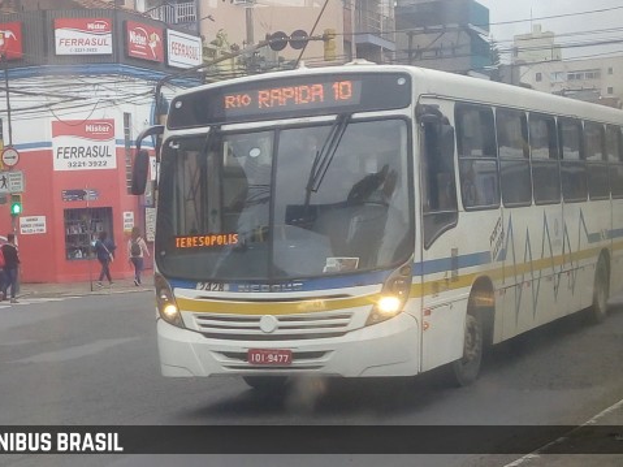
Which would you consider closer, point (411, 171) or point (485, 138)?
point (411, 171)

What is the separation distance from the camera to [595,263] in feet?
50.5

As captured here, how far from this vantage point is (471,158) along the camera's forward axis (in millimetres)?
11116

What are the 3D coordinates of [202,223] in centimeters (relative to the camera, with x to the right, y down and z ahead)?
(-99, -9, 1007)

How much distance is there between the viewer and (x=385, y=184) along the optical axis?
31.8ft

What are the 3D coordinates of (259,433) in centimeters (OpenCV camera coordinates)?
(-44, 169, 936)

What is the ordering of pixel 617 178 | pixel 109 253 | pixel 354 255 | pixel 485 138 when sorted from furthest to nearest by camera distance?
pixel 109 253 → pixel 617 178 → pixel 485 138 → pixel 354 255

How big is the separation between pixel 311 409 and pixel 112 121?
93.4ft

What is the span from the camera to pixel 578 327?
51.5 feet

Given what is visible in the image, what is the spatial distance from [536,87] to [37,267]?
25.1 metres

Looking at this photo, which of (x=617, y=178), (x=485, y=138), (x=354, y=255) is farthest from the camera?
(x=617, y=178)

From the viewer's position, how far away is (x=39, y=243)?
37.1m

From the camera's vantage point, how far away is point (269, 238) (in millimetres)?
9693

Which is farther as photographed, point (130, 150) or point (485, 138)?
point (130, 150)

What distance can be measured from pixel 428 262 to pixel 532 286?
3.25 m

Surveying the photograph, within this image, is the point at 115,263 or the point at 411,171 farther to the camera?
the point at 115,263

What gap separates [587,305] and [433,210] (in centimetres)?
594

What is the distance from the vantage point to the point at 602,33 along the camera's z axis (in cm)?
1355

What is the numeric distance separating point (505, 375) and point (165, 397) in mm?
3608

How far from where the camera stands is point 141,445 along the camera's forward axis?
29.8 feet

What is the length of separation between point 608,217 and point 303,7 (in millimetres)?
18837

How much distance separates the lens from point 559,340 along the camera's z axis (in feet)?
47.6

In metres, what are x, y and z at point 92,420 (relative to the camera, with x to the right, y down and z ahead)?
(-2.04, 1.75, 10.43)
